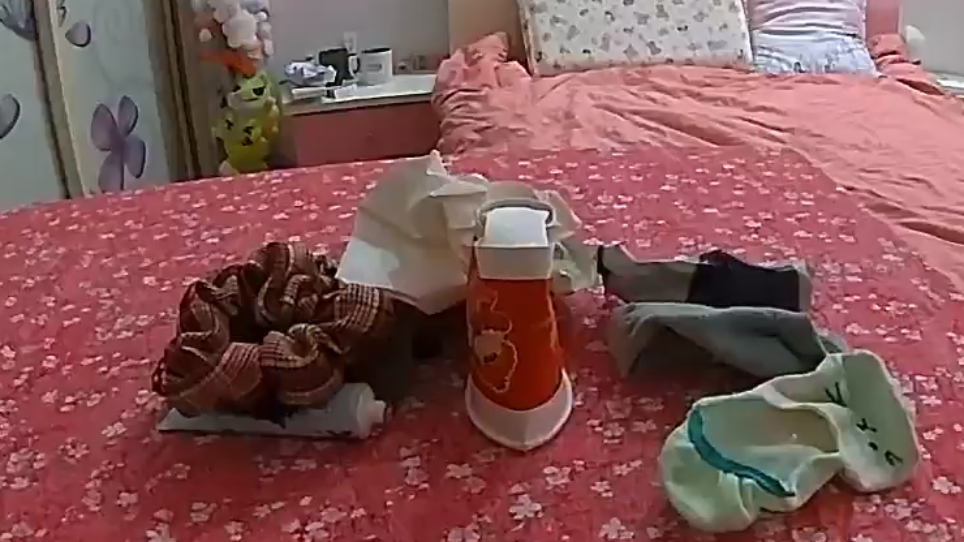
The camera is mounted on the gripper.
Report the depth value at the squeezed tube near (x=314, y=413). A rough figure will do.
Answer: 33 centimetres
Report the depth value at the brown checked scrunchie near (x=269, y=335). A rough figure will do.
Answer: 35 centimetres
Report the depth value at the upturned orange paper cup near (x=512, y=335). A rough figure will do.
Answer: 33 centimetres
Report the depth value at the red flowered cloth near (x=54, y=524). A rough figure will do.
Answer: 28 centimetres
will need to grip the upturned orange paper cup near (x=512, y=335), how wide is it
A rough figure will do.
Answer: 4 centimetres
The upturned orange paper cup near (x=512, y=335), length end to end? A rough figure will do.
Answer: 11 centimetres
